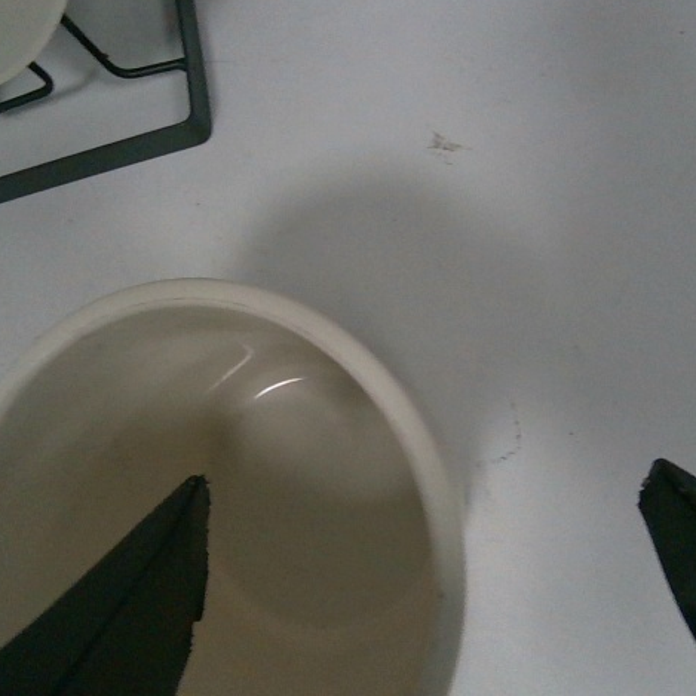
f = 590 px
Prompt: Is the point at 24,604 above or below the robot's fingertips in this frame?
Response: Below

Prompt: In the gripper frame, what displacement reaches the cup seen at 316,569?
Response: Left: 0.018 m, down: 0.072 m, forward: 0.040 m

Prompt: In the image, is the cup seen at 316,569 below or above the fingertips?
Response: Below

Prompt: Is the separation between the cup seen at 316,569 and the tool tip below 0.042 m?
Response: Nope

